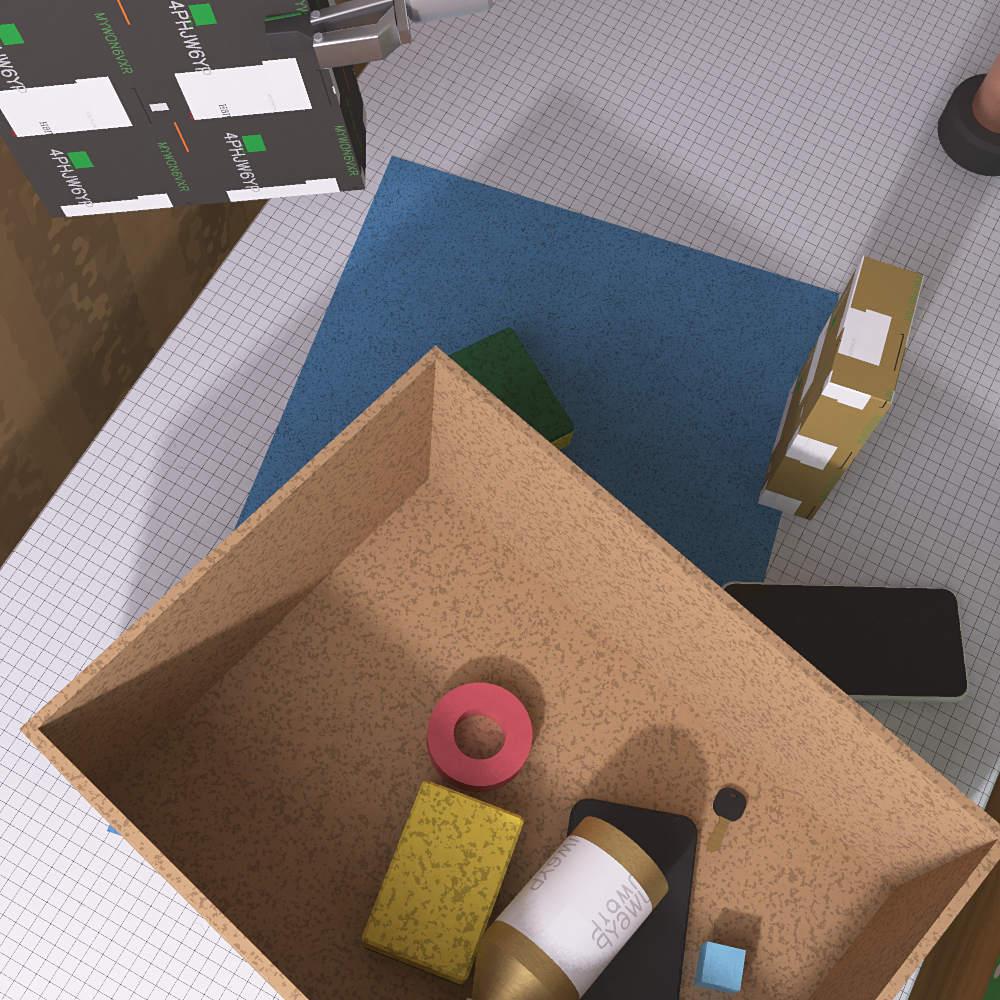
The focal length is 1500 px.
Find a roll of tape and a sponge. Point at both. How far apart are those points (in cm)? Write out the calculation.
Roll of tape: at (491, 708), depth ≈ 91.3 cm
Sponge: at (442, 882), depth ≈ 85.5 cm
Difference in the image plane ≈ 9.5 cm
Depth difference = 91.3 - 85.5 = 5.8 cm
Total distance = sqrt(difference in the image plane^2 + depth difference^2) = sqrt(9.5^2 + 5.8^2) = 11.1 cm
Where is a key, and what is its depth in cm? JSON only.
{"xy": [725, 814], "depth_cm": 91.3}
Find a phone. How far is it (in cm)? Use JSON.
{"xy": [869, 636], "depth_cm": 96.1}
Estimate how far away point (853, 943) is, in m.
0.886
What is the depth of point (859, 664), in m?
0.954
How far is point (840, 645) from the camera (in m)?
0.958
